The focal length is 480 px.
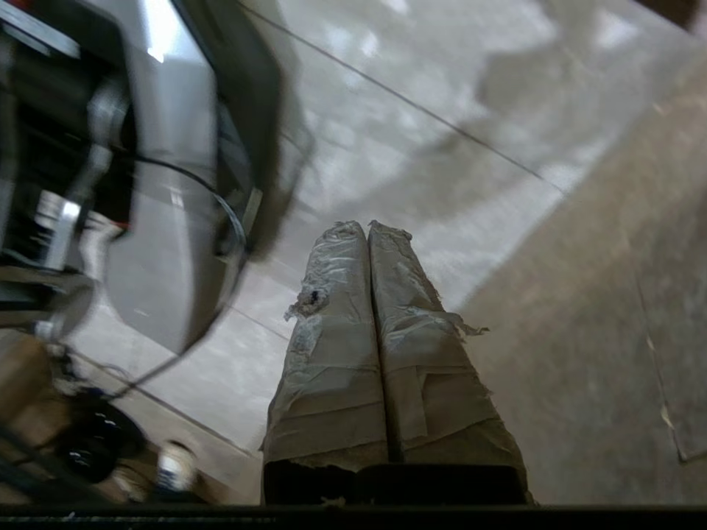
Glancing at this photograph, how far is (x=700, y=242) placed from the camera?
0.350m

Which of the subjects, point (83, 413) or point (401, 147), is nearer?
point (401, 147)

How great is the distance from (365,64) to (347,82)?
1.47 inches

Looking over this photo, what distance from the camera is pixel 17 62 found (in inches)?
21.85

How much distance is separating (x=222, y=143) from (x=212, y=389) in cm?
89.2

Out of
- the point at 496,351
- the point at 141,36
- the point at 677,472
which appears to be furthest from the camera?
the point at 496,351

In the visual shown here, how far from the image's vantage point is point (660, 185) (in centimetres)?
43.6

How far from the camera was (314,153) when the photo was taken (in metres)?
0.741

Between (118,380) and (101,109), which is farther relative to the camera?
(118,380)

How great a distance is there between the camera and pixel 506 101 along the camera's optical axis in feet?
1.967

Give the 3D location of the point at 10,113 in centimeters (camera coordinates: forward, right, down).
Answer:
(60.6, -46.5, -20.6)

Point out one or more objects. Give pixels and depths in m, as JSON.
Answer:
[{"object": "marble floor tiles", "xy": [624, 258], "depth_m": 0.435}]

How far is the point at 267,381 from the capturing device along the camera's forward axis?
115.3 centimetres

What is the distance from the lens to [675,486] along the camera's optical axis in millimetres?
270

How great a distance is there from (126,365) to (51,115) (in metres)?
0.932

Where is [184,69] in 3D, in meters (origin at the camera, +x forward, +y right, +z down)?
(0.463, -0.170, -0.197)

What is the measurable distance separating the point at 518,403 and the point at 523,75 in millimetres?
378

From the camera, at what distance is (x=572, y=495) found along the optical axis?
342 mm
